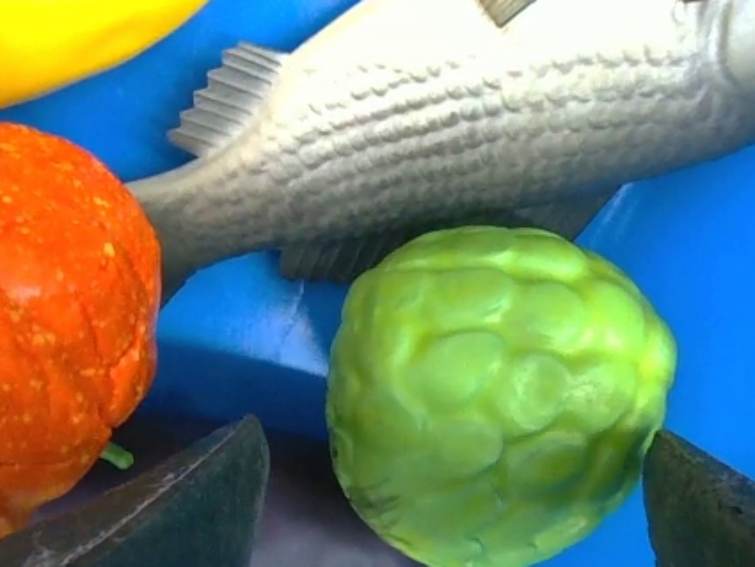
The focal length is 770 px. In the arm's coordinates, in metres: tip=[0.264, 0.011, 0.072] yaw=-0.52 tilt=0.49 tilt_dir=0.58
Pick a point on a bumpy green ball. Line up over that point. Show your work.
Bumpy green ball: pixel (503, 358)
Where the gripper would land: (450, 443)
Offset right in the picture ~ 0.007 m
Offset up in the picture ~ 0.022 m
Picture right, in the arm's axes = (cos(yaw), sin(yaw)) = (cos(-0.52), sin(-0.52)) = (0.868, -0.497)
Picture up, in the arm's axes = (-sin(yaw), cos(yaw)) = (0.497, 0.868)
Move = offset right * picture right + offset up * picture up = 0.007 * (0.868, -0.497) + 0.022 * (0.497, 0.868) = (0.017, 0.016) m
Goal = tip + move = (0.264, 0.011) + (0.017, 0.016) = (0.281, 0.027) m
Length of the move = sqrt(0.017**2 + 0.016**2) = 0.023 m
Lined up already (within 0.02 m)? 0.023 >= 0.02, so no
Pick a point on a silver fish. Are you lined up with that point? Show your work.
Silver fish: pixel (587, 47)
Where the gripper would land: (450, 443)
Offset right in the picture ~ 0.029 m
Offset up in the picture ~ 0.071 m
Picture right, in the arm's axes = (cos(yaw), sin(yaw)) = (cos(-0.52), sin(-0.52)) = (0.868, -0.497)
Picture up, in the arm's axes = (-sin(yaw), cos(yaw)) = (0.497, 0.868)
Move = offset right * picture right + offset up * picture up = 0.029 * (0.868, -0.497) + 0.071 * (0.497, 0.868) = (0.060, 0.047) m
Goal = tip + move = (0.264, 0.011) + (0.060, 0.047) = (0.324, 0.058) m
Length of the move = sqrt(0.060**2 + 0.047**2) = 0.076 m
Lined up (within 0.02 m)? 0.076 >= 0.02, so no
